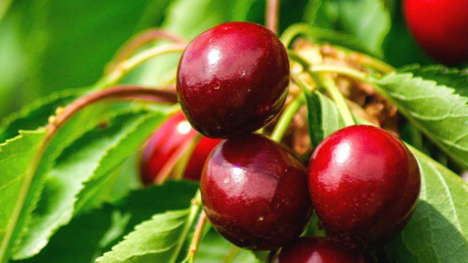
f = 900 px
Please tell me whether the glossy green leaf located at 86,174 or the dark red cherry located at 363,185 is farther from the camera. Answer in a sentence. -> It's the glossy green leaf.
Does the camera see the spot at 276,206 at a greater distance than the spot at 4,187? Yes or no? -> No
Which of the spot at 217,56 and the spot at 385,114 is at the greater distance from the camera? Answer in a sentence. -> The spot at 385,114, it's more distant.
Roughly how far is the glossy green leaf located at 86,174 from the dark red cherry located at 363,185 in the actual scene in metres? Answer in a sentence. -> I'd say 0.077 meters.
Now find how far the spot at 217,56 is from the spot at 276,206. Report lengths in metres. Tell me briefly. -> approx 0.031 meters
